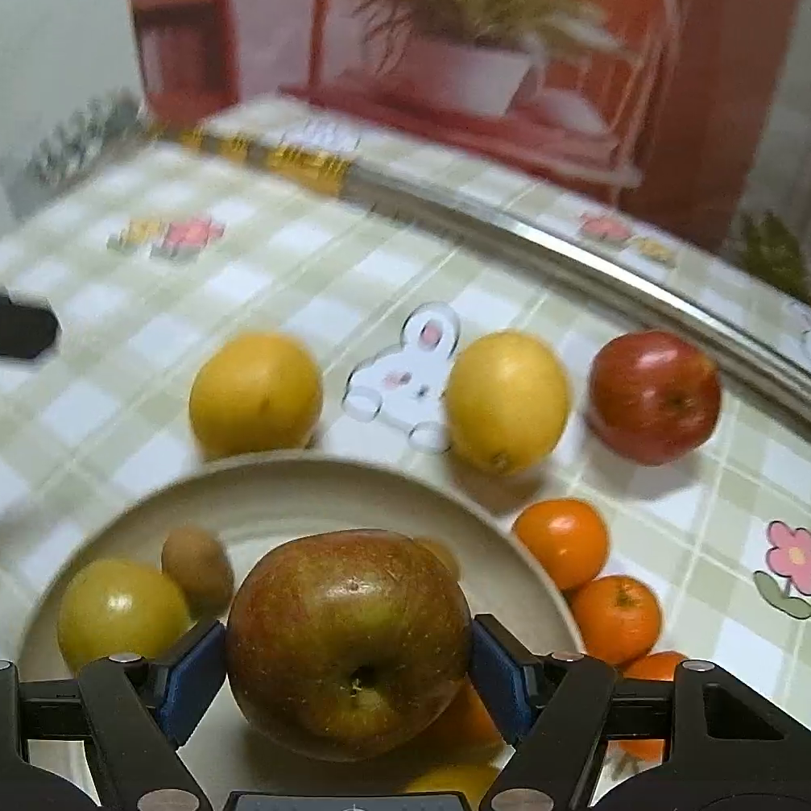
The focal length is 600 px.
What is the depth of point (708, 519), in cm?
25.2
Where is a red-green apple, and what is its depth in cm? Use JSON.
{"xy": [347, 642], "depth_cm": 12.1}
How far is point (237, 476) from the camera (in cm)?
22.8
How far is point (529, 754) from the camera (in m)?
0.067
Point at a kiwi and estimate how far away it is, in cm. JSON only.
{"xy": [198, 569], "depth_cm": 20.2}
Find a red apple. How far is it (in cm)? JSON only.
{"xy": [655, 396], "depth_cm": 23.3}
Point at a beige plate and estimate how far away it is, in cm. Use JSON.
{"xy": [287, 489], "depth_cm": 23.4}
